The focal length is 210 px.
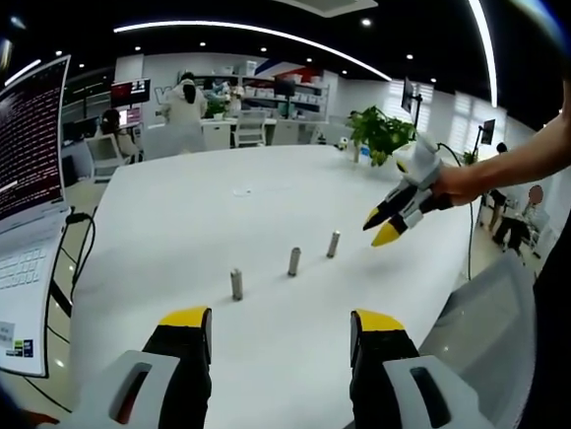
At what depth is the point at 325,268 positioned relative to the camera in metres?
0.372

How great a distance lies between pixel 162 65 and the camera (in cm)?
379.9

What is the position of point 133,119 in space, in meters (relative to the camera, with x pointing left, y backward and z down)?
(2.326, -2.311, -1.453)

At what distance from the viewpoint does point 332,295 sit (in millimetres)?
316

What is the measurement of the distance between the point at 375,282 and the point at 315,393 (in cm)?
23.2

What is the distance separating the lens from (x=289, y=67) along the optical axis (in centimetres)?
536.6

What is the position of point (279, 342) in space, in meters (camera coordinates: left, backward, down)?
(0.008, -0.237, 0.168)

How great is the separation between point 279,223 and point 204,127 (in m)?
2.696

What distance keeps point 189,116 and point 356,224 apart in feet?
7.504

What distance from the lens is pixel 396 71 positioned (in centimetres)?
437.7

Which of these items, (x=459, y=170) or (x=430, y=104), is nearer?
(x=459, y=170)

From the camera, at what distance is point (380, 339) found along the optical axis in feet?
0.231

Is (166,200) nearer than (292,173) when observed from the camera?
Yes

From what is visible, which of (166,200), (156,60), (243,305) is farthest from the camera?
(156,60)

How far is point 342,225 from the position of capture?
0.515 metres

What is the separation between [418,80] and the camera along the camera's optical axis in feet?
13.464

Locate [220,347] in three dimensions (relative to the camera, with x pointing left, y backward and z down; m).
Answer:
(0.084, -0.219, 0.171)

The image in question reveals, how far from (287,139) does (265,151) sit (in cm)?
231.5

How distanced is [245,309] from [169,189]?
1.677 ft

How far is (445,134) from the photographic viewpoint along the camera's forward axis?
12.688 feet

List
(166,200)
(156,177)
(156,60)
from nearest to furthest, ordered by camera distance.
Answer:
1. (166,200)
2. (156,177)
3. (156,60)

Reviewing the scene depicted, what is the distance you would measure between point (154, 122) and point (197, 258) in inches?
236.07

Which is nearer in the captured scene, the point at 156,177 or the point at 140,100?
the point at 156,177
